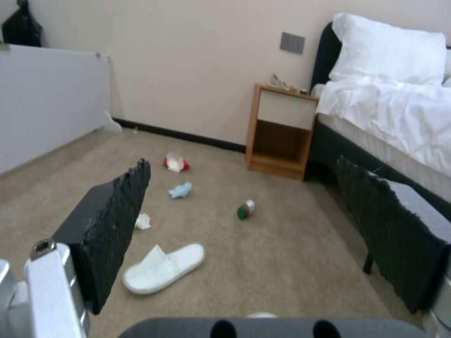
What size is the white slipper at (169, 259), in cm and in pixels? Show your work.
Real size ≈ 24.8 cm
Edges: (127, 288), (195, 243)
Apparent size = √((195 - 127)² + (288 - 243)²) = 82 px
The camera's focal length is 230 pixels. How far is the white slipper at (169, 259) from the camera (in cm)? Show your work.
Depth = focal length × real size / apparent size = 230 × 24.8 / 82 = 69.6 cm
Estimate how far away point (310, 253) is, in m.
0.952
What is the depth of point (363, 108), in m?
1.010
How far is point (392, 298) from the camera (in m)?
0.823
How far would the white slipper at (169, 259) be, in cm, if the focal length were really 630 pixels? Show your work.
Depth = focal length × real size / apparent size = 630 × 24.8 / 82 = 190.5 cm
